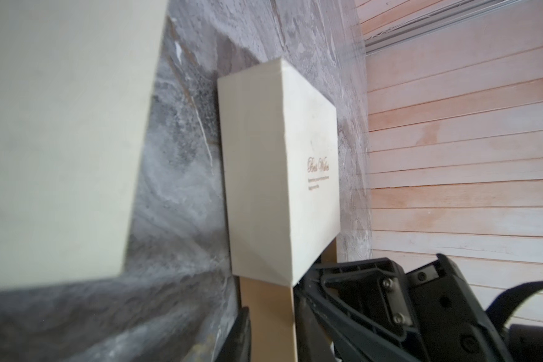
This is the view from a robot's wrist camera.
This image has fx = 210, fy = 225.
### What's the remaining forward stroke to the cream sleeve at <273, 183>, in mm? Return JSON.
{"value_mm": 23}

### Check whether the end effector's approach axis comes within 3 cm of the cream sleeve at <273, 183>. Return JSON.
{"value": false}

